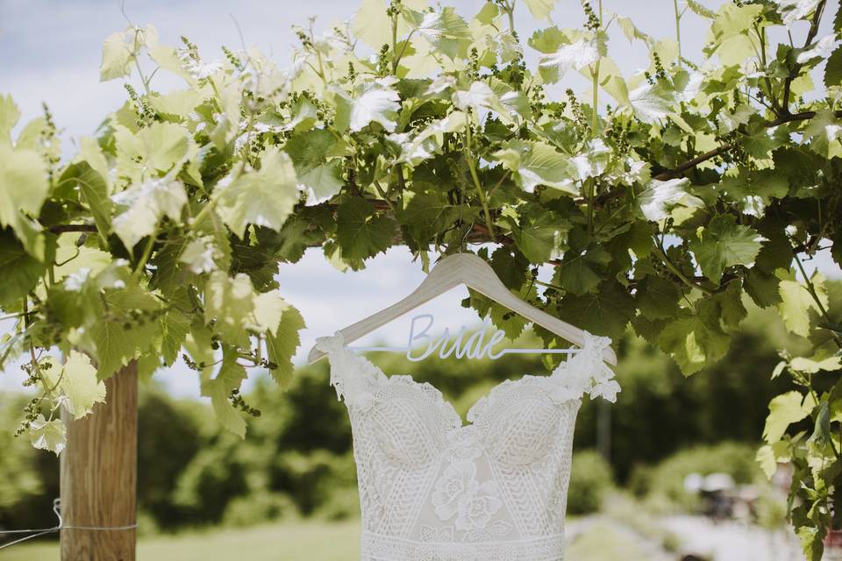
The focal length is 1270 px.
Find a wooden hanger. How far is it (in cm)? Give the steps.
Location: (473, 280)
Opposite edges: (312, 348), (612, 351)
Apparent size = sqrt((612 - 312)^2 + (351 - 348)^2) = 300 px
Physical size: about 45.4 cm
Depth = focal length * physical size / apparent size = 1270 * 45.4 / 300 = 192.2 cm
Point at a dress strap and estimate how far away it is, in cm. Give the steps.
Location: (350, 372)
Opposite edges: (324, 337), (371, 401)
Apparent size = sqrt((371 - 324)^2 + (401 - 337)^2) = 79 px
Physical size: about 12.5 cm
Depth = focal length * physical size / apparent size = 1270 * 12.5 / 79 = 200.9 cm
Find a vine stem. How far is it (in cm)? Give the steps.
Location: (475, 176)
Opposite edges: (465, 113), (492, 239)
Apparent size = sqrt((492 - 465)^2 + (239 - 113)^2) = 129 px
Physical size: about 17.6 cm
Depth = focal length * physical size / apparent size = 1270 * 17.6 / 129 = 173.3 cm
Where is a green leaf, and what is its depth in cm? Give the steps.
Location: (260, 194)
Opposite edges: (224, 222), (293, 166)
Apparent size = sqrt((293 - 224)^2 + (222 - 166)^2) = 89 px
Physical size: about 10.4 cm
Depth = focal length * physical size / apparent size = 1270 * 10.4 / 89 = 148.4 cm
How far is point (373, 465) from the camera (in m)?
2.013
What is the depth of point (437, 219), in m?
1.843
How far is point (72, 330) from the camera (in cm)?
151.9
